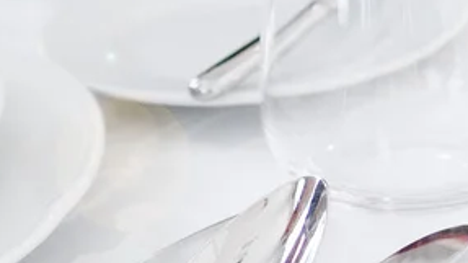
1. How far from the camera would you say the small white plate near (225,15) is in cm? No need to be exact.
73 centimeters
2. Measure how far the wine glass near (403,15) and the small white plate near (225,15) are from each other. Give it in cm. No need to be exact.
19 centimeters
